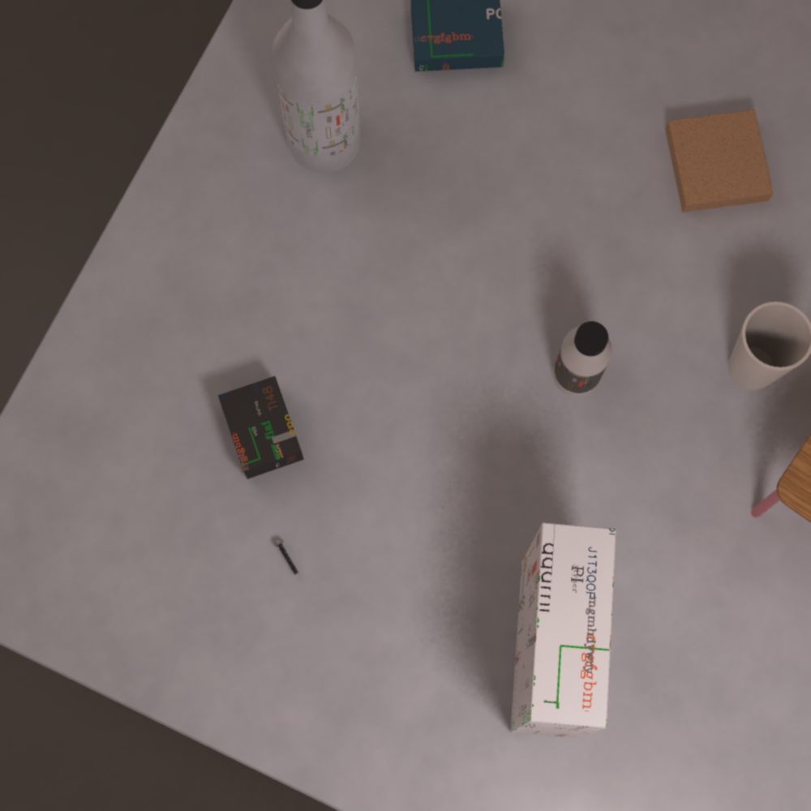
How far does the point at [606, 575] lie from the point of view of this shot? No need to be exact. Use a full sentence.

In this image, the depth of the point at [606, 575] is roughly 4 ft.

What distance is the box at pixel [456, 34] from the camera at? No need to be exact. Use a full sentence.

The camera is separated from the box at pixel [456, 34] by 5 ft.

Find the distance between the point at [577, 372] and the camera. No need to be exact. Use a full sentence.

Looking through the camera, the point at [577, 372] is about 4 ft away.

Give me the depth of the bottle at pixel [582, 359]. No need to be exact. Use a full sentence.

From the viewpoint of this photo, the bottle at pixel [582, 359] is 4 ft away.

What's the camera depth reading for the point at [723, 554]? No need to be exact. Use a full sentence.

The point at [723, 554] appears at a camera distance of 5 ft.

